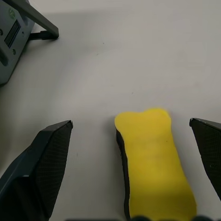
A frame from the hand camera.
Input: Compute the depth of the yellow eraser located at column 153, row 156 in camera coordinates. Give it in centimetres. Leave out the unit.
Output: 10.6
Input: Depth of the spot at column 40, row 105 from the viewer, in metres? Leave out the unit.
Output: 0.153
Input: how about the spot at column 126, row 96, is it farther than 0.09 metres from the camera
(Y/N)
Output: Y
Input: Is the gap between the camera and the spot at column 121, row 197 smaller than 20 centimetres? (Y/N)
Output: Y
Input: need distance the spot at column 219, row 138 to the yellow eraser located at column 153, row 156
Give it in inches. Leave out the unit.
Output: 1.6
